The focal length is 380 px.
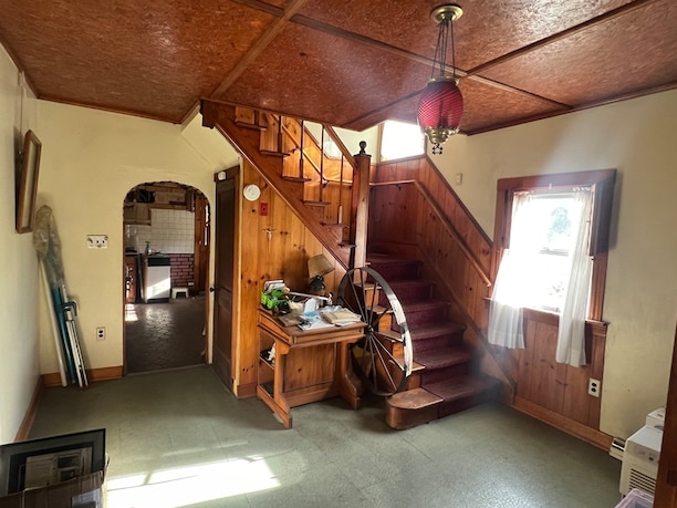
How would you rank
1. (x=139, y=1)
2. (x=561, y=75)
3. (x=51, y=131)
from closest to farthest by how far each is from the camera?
(x=139, y=1) → (x=561, y=75) → (x=51, y=131)

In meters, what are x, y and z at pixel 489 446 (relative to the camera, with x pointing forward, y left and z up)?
(2.83, -1.12, -1.43)

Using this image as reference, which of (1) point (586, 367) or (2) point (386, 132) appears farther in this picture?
(2) point (386, 132)

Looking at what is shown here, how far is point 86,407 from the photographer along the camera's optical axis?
3147 millimetres

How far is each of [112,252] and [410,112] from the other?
122 inches

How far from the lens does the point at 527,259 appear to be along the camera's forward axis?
335 centimetres

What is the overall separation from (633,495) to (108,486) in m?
2.88

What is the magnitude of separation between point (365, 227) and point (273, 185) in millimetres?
960

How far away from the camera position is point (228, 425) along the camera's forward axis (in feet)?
9.83

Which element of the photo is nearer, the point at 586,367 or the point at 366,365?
the point at 586,367

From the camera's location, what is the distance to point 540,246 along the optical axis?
3.32 m

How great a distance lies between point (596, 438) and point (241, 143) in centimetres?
358

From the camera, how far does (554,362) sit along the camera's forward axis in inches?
125

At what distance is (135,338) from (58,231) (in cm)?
209

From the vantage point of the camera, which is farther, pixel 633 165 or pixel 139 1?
pixel 633 165

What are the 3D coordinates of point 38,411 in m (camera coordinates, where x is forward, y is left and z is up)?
(3.03, 2.42, -1.26)

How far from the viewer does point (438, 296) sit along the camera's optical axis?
4.19 meters

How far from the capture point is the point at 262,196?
3.39 m

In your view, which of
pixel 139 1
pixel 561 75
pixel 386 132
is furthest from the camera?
pixel 386 132

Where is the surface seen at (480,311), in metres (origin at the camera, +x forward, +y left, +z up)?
(3.76, -1.41, -0.57)

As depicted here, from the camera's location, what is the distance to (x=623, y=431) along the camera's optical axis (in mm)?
2759

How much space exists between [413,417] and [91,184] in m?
3.56

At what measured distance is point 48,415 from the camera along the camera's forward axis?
2.98 meters
